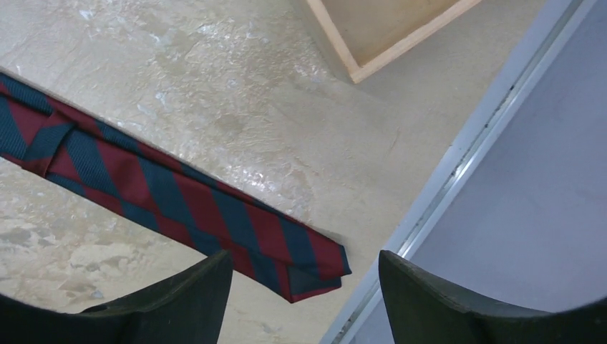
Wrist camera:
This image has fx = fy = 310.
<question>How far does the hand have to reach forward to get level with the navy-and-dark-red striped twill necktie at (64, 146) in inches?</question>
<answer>3 in</answer>
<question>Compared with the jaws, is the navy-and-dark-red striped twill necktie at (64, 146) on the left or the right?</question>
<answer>left</answer>
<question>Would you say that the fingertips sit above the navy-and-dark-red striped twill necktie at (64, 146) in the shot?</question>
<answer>no</answer>
